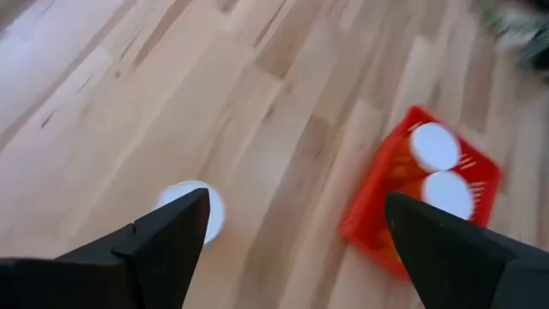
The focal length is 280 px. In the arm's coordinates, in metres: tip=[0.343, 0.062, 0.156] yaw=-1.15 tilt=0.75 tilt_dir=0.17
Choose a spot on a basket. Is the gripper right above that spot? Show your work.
Basket: at (363, 226)
Where the gripper would land: (249, 239)
Error right in the image ≈ 0.085 m
Error up in the image ≈ 0.007 m
Image right, in the arm's axes = (cos(yaw), sin(yaw)) = (cos(-1.15), sin(-1.15)) = (0.408, -0.913)
Image up, in the arm's axes = (-sin(yaw), cos(yaw)) = (0.913, 0.408)
Move = error right × image right + error up × image up = 0.085 × (0.408, -0.913) + 0.007 × (0.913, 0.408) = (0.041, -0.075) m
New position = tip + move = (0.343, 0.062) + (0.041, -0.075) = (0.384, -0.013) m
Distance to move = √(0.041² + (-0.075)²) = 0.085 m
Lined up (within 0.02 m)? 0.085 ≥ 0.02, so no
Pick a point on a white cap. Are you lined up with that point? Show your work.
White cap: at (447, 194)
Where the gripper would land: (249, 239)
Error right in the image ≈ 0.159 m
Error up in the image ≈ 0.033 m
Image right, in the arm's axes = (cos(yaw), sin(yaw)) = (cos(-1.15), sin(-1.15)) = (0.408, -0.913)
Image up, in the arm's axes = (-sin(yaw), cos(yaw)) = (0.913, 0.408)
Move = error right × image right + error up × image up = 0.159 × (0.408, -0.913) + 0.033 × (0.913, 0.408) = (0.095, -0.132) m
New position = tip + move = (0.343, 0.062) + (0.095, -0.132) = (0.438, -0.070) m
Distance to move = √(0.095² + (-0.132)²) = 0.163 m
Lined up (within 0.02 m)? 0.163 ≥ 0.02, so no
